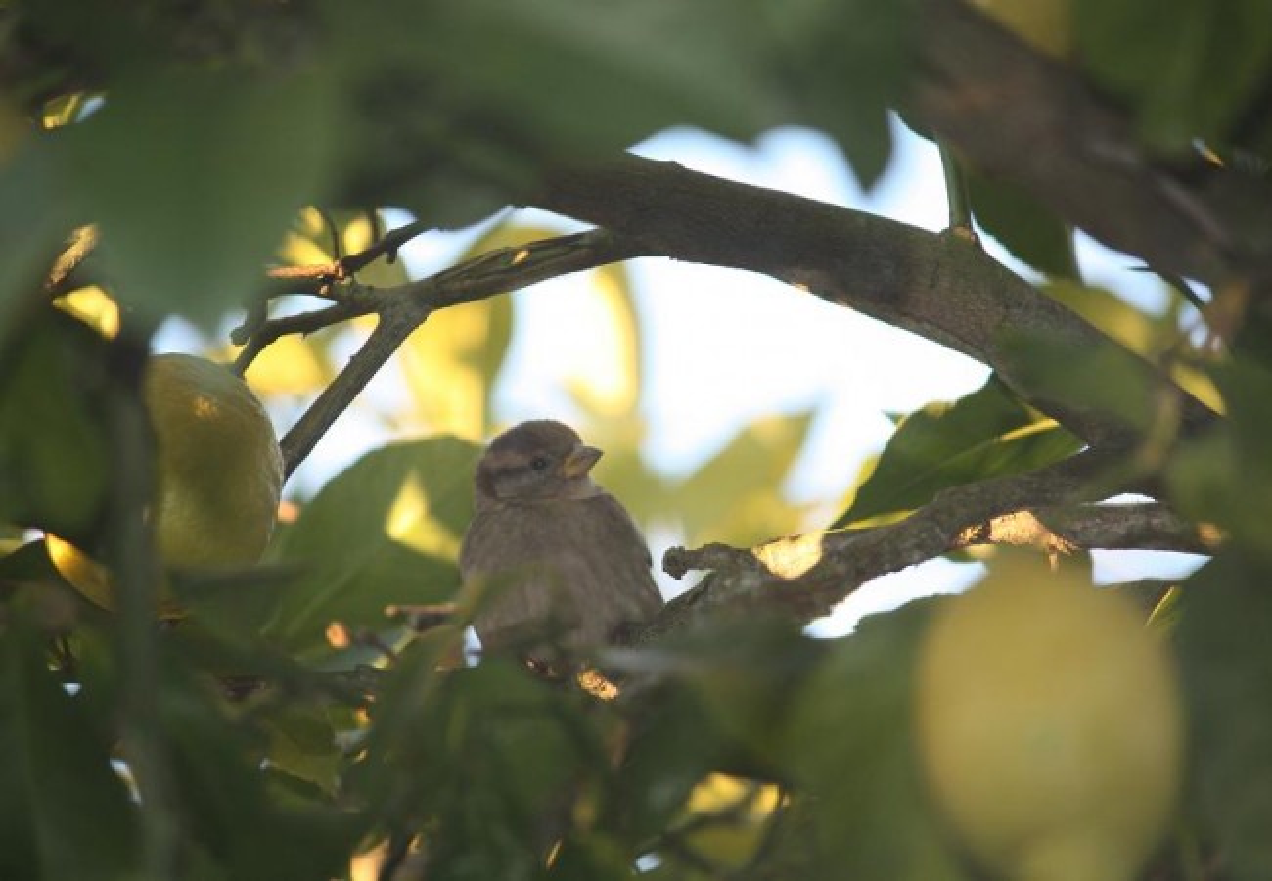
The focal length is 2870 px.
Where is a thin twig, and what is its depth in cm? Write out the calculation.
Pixel: (441, 296)
Endpoints: (280, 445), (601, 230)
Apparent span = sqrt((601 - 280)**2 + (445 - 230)**2) = 386 px
Physical span ~ 16.1 cm
Depth = focal length * physical span / apparent span = 2870 * 16.1 / 386 = 119.7 cm
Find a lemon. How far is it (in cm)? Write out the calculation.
Pixel: (198, 474)
Endpoints: (108, 607), (239, 378)
Apparent span = sqrt((239 - 108)**2 + (607 - 378)**2) = 264 px
Physical span ~ 9.4 cm
Depth = focal length * physical span / apparent span = 2870 * 9.4 / 264 = 102.2 cm
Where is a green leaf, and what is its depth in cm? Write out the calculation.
Pixel: (198, 183)
Endpoints: (112, 290), (296, 75)
Apparent span = sqrt((296 - 112)**2 + (290 - 75)**2) = 283 px
Physical span ~ 6.8 cm
Depth = focal length * physical span / apparent span = 2870 * 6.8 / 283 = 69.0 cm
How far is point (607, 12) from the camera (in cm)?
66.0
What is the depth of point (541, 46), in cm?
66.4
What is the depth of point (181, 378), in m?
1.032
